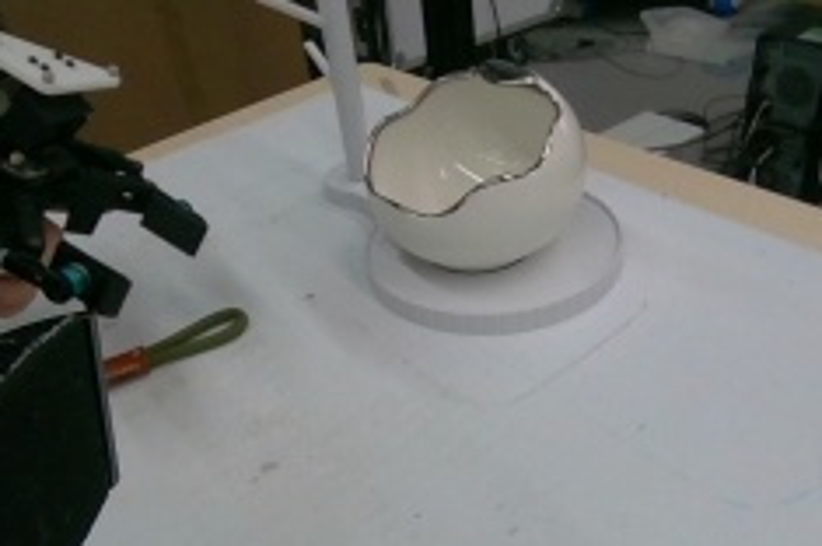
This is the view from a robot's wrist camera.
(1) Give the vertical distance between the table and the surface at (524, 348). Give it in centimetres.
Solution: 0.0
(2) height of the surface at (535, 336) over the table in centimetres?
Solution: 0.0
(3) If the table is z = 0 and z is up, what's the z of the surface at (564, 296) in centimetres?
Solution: 1.6
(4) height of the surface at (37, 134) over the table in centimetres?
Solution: 15.0
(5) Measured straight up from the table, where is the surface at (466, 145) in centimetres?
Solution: 6.6
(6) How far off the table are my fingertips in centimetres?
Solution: 21.1
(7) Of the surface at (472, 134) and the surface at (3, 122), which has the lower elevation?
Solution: surface at (472, 134)
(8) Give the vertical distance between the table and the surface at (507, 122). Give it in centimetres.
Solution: 8.1
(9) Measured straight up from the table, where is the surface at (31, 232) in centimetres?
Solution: 12.1
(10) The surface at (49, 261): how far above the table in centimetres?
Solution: 10.5
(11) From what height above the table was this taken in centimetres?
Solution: 28.4
